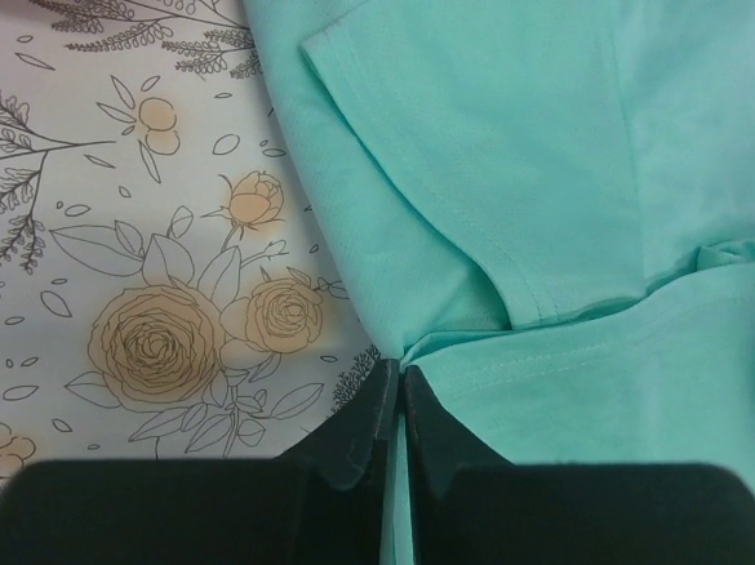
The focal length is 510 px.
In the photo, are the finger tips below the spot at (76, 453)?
No.

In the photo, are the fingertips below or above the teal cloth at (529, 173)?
The fingertips appear below the teal cloth at (529, 173) in the photo.

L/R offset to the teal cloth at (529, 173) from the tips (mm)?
Should be 48 mm right.

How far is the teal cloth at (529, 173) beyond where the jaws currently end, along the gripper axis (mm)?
About 80 mm.

